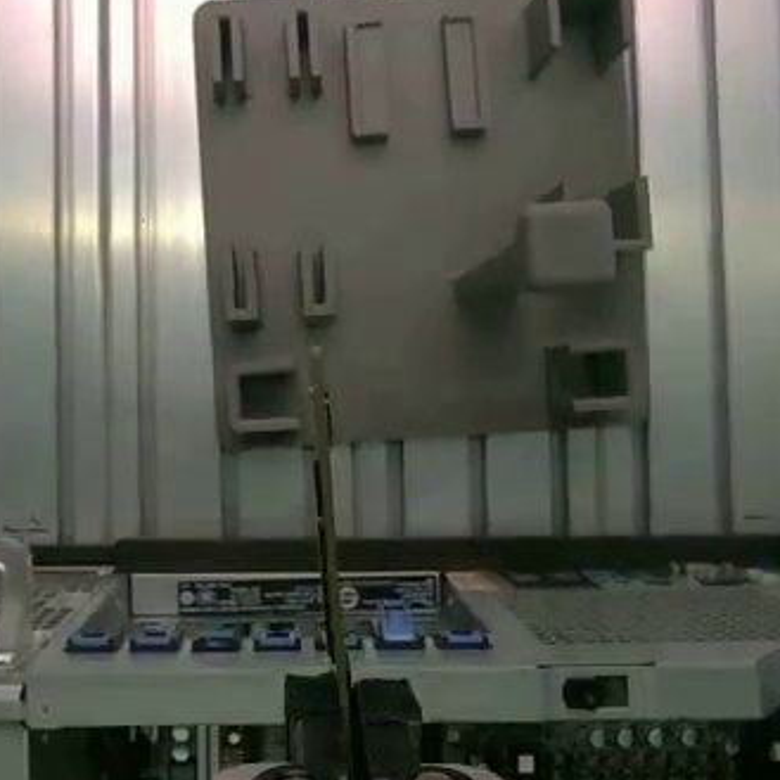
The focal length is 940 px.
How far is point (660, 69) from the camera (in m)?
0.460
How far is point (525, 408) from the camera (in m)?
0.448
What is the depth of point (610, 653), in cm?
29.3
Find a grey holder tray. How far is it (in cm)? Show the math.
Pixel: (427, 193)
Edges: (207, 228), (647, 195)
Size in pixels = √((647 - 207)² + (228 - 195)²) = 441 px
Real size ≈ 20.1 cm
Depth = focal length × real size / size in pixels = 940 × 20.1 / 441 = 42.8 cm
